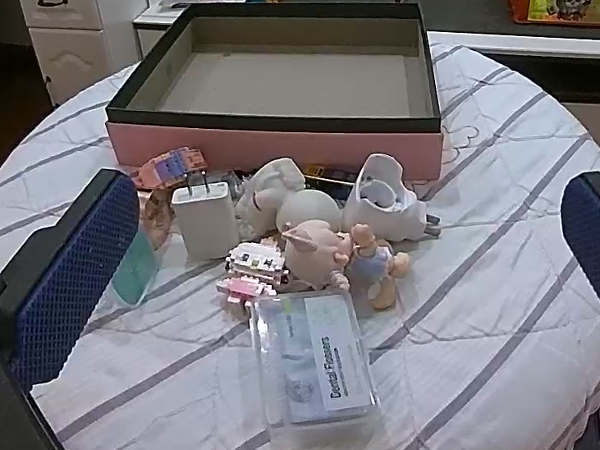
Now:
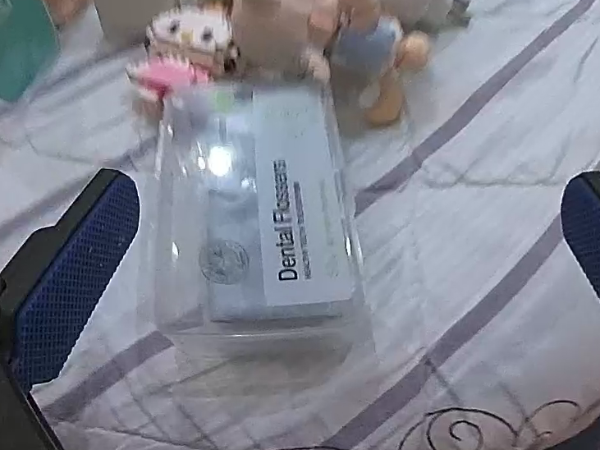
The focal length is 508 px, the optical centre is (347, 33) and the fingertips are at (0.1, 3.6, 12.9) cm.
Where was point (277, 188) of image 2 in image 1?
[325, 352]
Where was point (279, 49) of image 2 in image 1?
[316, 272]
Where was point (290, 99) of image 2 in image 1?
[327, 302]
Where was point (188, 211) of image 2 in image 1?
[272, 367]
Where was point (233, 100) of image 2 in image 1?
[291, 303]
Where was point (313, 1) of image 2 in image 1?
[336, 244]
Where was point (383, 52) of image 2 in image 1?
[380, 268]
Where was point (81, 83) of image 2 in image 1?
[181, 291]
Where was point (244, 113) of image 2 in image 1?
[299, 311]
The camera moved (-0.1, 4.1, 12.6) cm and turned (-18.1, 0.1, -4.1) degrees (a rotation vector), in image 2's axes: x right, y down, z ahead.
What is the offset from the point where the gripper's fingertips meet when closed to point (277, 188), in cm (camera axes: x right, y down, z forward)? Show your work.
In image 1: (325, 352)
Lens distortion: too large to triangulate
Estimated depth: about 14.4 cm
Right of the camera: about -2.0 cm
Down from the camera: about 4.6 cm
From the fingertips = (right, down, depth) - fingertips = (-2.0, 4.6, 14.4) - (0.1, 3.6, 12.9) = (-2.1, 1.0, 1.5) cm
Between the fingers? maybe
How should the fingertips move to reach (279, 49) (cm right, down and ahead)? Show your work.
In image 1: (316, 272)
Lens distortion: too large to triangulate
Estimated depth: about 18.4 cm
Right of the camera = (x - centre x) * depth / focal length = (279 - 347) * 18.4 / 508 = -2.5 cm
Down from the camera = (y - centre y) * depth / focal length = (49 - 33) * 18.4 / 508 = 0.6 cm
From the fingertips = (right, down, depth) - fingertips = (-2.5, 0.6, 18.4) - (0.1, 3.6, 12.9) = (-2.6, -3.0, 5.5) cm
Between the fingers? no
